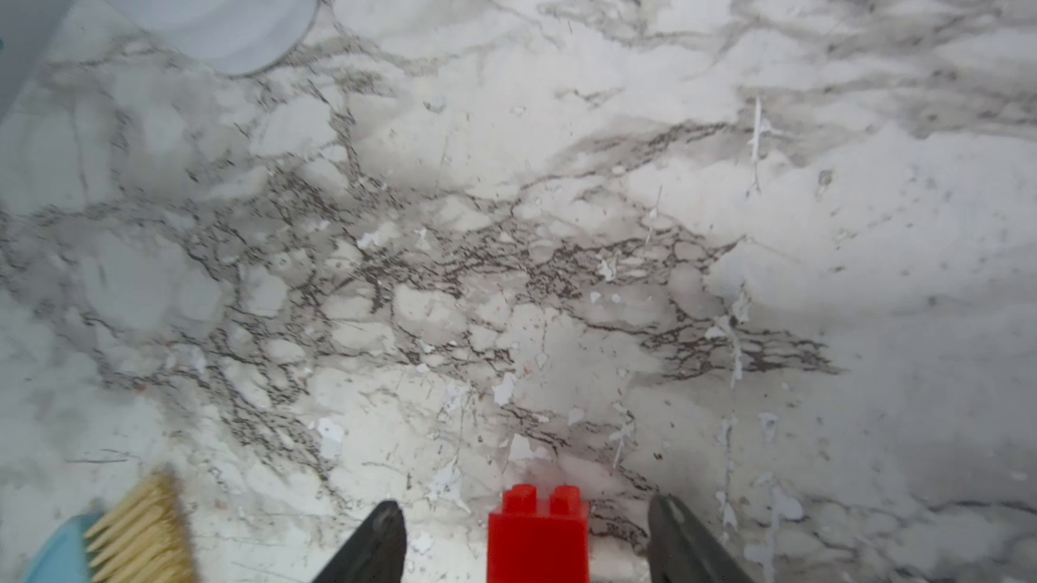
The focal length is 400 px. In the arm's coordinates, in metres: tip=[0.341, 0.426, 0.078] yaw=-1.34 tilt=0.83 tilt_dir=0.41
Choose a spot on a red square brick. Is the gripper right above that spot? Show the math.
Red square brick: at (540, 542)
Where the gripper would land: (542, 507)
Error right in the picture ≈ 0.000 m
Error up in the picture ≈ -0.010 m
Picture right, in the arm's axes = (cos(yaw), sin(yaw)) = (cos(-1.34), sin(-1.34)) = (0.229, -0.973)
Picture up, in the arm's axes = (-sin(yaw), cos(yaw)) = (0.973, 0.229)
Move = error right × picture right + error up × picture up = 0.000 × (0.229, -0.973) + (-0.010) × (0.973, 0.229) = (-0.010, -0.002) m
Target = tip + move = (0.341, 0.426) + (-0.010, -0.002) = (0.331, 0.424) m
Distance to move = √((-0.010)² + (-0.002)²) = 0.010 m
Lined up (within 0.02 m)? 0.010 < 0.02, so yes
